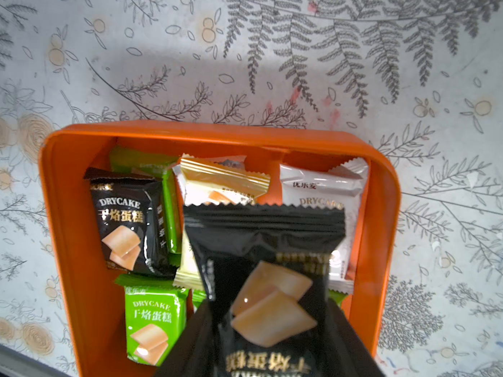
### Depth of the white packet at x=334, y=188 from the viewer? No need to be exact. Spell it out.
fifteen centimetres

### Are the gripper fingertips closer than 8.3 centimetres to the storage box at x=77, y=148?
no

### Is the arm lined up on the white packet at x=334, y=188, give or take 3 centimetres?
no

